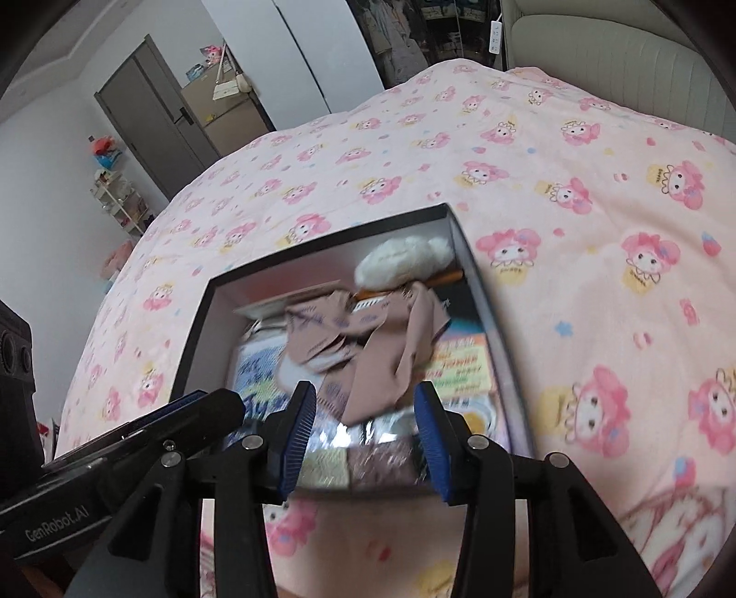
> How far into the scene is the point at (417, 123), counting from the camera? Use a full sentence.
Looking through the camera, the point at (417, 123) is about 62.6 cm away.
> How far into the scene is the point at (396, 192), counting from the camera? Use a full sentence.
Looking through the camera, the point at (396, 192) is about 46.2 cm away.
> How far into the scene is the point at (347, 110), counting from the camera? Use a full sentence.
Looking through the camera, the point at (347, 110) is about 149.2 cm away.
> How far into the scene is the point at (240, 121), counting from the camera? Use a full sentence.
Looking through the camera, the point at (240, 121) is about 151.1 cm away.
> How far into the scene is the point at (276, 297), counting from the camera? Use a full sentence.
Looking through the camera, the point at (276, 297) is about 31.1 cm away.
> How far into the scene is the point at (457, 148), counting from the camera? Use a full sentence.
Looking through the camera, the point at (457, 148) is about 47.9 cm away.
